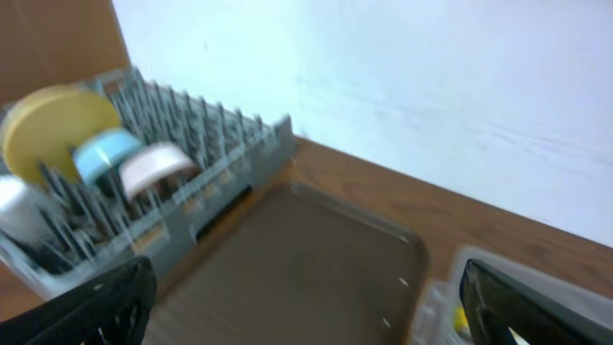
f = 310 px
Q1. Which vertical rule-of-thirds line is the blue bowl at pixel x=107, y=149 nearer to: right or left?
A. left
B. right
A1. A

Q2. Which way should a virtual pan shift the view, left or right, so that the blue bowl at pixel x=107, y=149 drifts toward the centre?
A. left
B. right
A2. A

Q3. Suppose the right side of the image were blacked out. Would the small white bowl at pixel x=160, y=161 be hidden?
A. no
B. yes
A3. A

